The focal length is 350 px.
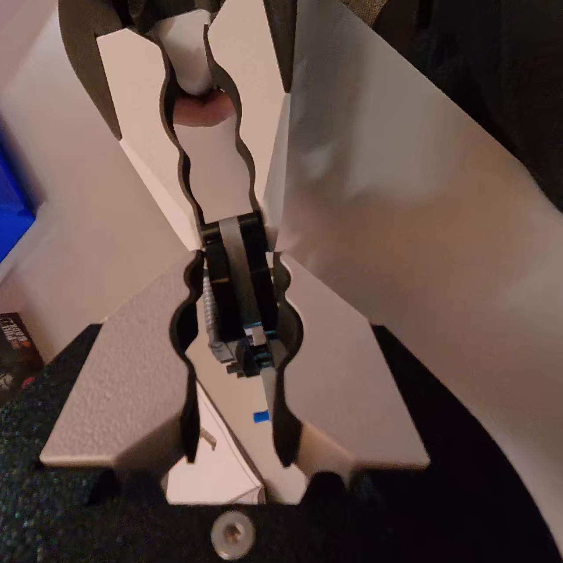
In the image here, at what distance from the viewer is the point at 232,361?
160mm

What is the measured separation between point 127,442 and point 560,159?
0.244 metres

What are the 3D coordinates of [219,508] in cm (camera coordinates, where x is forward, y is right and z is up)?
(5.1, -1.0, -3.4)

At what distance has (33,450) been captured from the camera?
58 millimetres

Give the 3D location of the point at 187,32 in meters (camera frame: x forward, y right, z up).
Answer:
(0.159, -0.045, 0.112)

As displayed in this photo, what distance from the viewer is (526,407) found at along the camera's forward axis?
23.5cm

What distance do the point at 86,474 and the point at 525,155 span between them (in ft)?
0.850

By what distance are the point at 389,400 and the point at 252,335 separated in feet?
0.252

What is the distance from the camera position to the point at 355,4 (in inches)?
39.57

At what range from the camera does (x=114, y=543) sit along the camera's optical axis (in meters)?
0.045

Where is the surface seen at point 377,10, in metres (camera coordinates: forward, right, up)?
(0.985, 0.229, 0.694)

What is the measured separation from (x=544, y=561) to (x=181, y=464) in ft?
1.001

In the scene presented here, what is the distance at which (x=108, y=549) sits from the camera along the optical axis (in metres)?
0.044

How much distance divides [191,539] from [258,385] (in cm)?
24.3

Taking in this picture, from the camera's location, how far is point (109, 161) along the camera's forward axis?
329 mm

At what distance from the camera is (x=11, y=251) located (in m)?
0.371

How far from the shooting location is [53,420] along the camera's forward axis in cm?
6.3

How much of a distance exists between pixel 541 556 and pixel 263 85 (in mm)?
155
